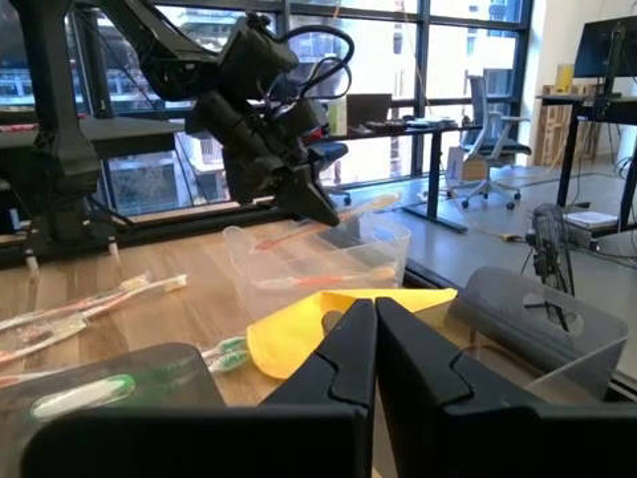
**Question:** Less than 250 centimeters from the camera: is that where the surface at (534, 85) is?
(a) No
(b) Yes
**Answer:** a

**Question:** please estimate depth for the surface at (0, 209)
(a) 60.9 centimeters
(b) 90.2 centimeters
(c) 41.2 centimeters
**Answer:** b

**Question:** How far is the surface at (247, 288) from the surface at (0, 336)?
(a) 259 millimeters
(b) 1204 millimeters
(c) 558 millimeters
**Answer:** a

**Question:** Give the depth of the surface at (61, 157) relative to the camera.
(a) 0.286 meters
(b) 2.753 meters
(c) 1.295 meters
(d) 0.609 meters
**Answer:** d

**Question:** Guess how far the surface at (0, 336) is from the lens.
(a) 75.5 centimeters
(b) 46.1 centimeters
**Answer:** b

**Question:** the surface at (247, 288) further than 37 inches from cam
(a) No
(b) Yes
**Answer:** a

